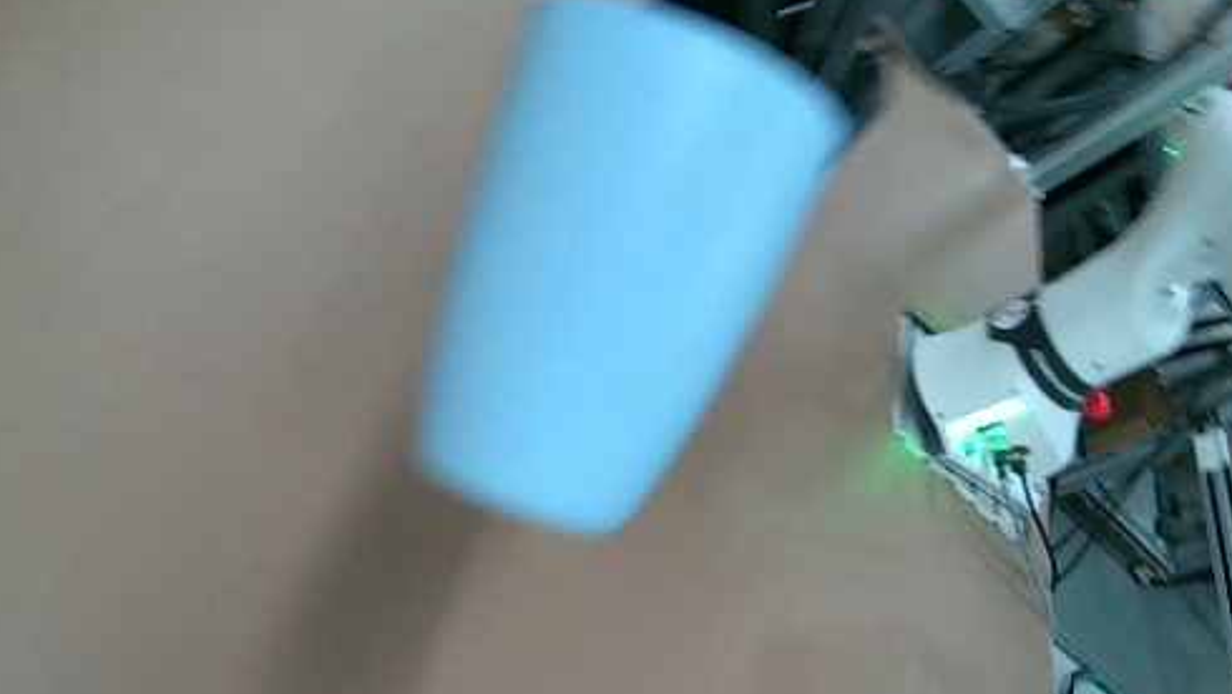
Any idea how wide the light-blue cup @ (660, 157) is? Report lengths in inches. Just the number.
3.8

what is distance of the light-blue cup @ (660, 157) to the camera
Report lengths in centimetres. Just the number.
27.7

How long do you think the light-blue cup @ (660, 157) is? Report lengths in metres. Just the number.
0.159

